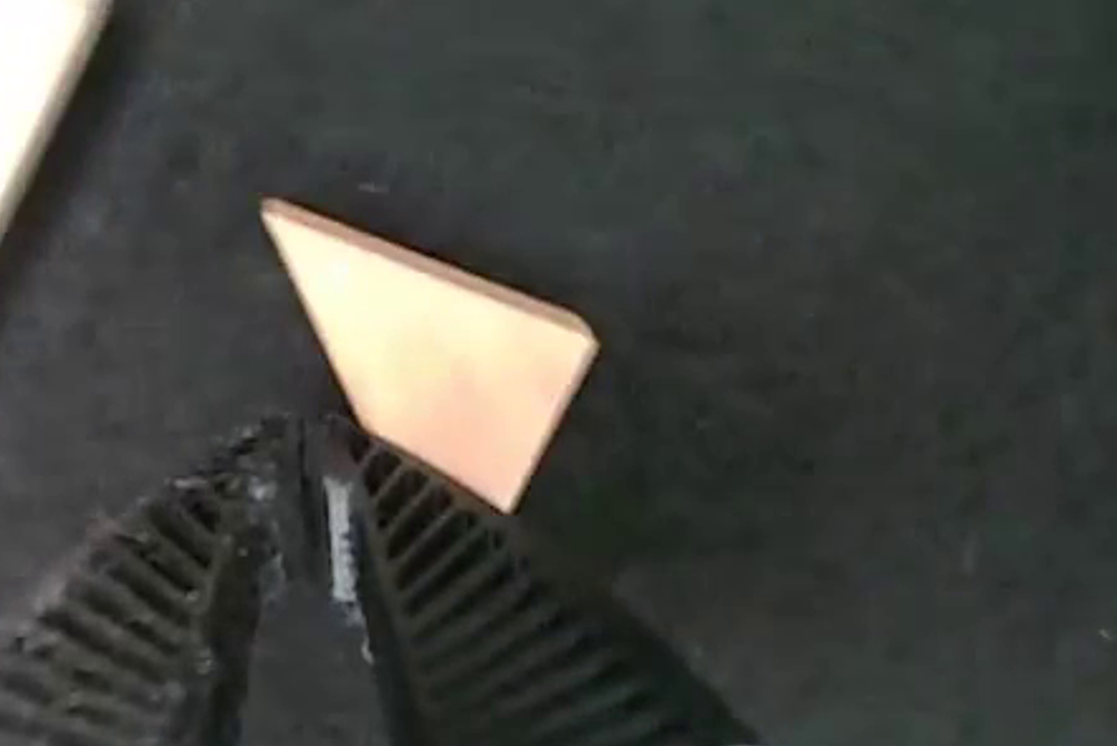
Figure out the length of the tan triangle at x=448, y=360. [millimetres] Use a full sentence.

Based on the photo, the length of the tan triangle at x=448, y=360 is estimated at 31 mm.

